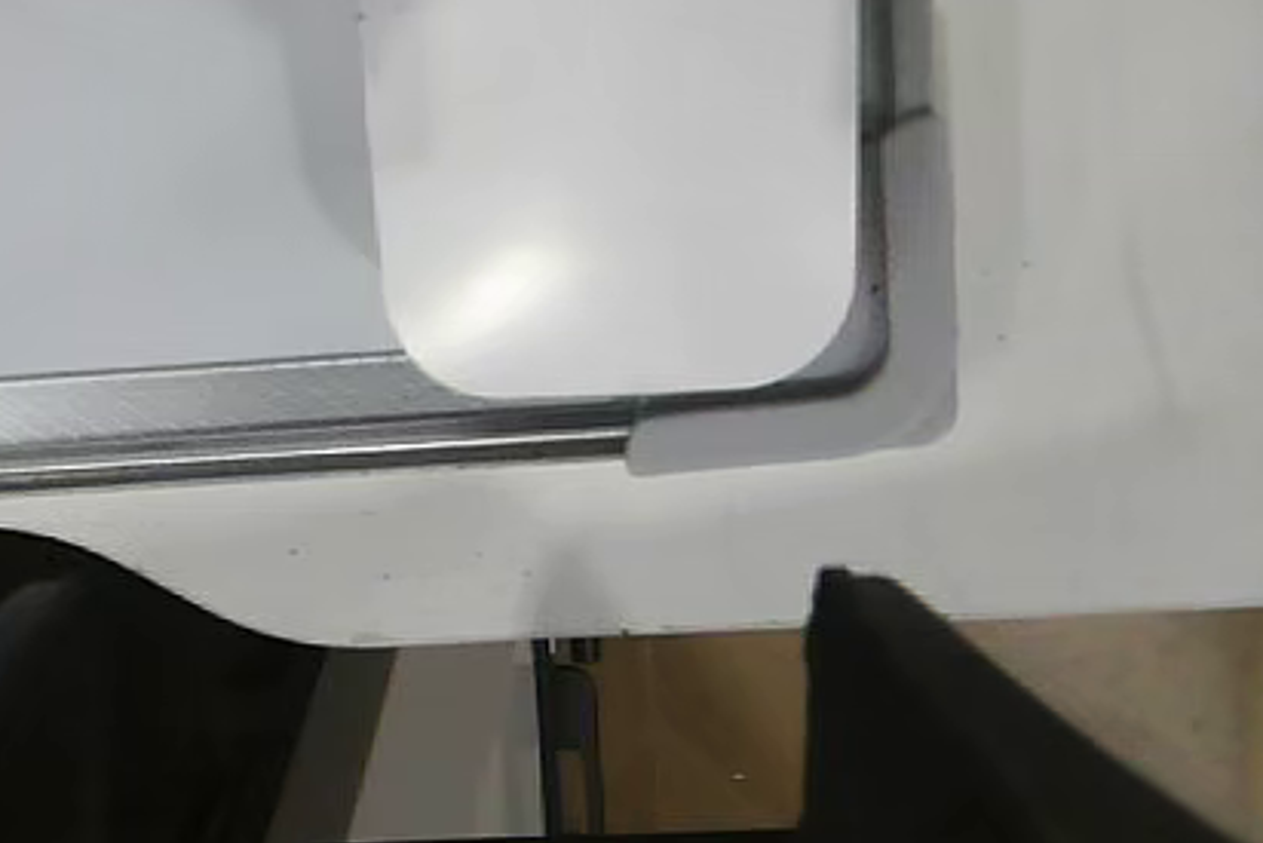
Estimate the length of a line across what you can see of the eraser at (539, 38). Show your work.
Real span ≈ 6.0 cm
Edges: (363, 40), (857, 35)
Span in the image = √((857 − 363)² + (40 − 35)²) = 494 px
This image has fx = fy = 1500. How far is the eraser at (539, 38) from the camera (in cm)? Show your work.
Depth = focal length × real span ÷ span in the image = 1500 × 6.0 ÷ 494 = 18.2 cm
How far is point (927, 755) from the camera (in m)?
0.09
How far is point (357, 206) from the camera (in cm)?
22.4
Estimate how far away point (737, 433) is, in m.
0.22
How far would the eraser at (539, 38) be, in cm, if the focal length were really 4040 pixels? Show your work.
Depth = focal length × real span ÷ span in the image = 4040 × 6.0 ÷ 494 = 49.1 cm
